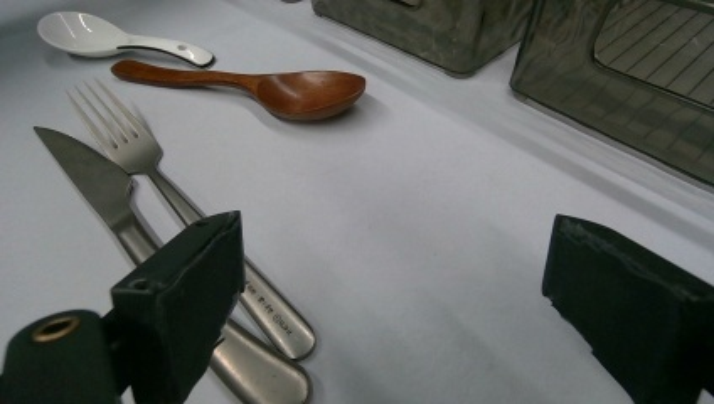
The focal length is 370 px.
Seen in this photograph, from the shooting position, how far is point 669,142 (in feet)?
0.51

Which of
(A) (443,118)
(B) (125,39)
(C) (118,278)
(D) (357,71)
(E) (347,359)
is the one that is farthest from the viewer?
(B) (125,39)

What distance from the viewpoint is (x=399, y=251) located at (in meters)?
0.14

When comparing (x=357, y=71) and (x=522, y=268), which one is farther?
(x=357, y=71)

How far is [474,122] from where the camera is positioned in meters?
0.19

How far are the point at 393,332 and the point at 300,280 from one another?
0.04 meters

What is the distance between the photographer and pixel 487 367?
115mm

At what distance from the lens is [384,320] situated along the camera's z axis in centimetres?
12.7

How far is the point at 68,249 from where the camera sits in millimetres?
159

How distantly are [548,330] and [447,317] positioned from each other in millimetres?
33

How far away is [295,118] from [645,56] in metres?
0.18

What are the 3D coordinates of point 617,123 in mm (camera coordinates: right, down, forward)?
(120, -36, 167)

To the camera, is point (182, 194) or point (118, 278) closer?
point (118, 278)

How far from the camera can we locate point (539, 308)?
0.12m

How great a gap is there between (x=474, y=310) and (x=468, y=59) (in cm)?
14.4

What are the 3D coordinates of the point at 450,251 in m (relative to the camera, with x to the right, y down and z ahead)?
(0.037, 0.019, 0.143)

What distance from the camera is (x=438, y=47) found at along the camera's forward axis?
0.21 metres

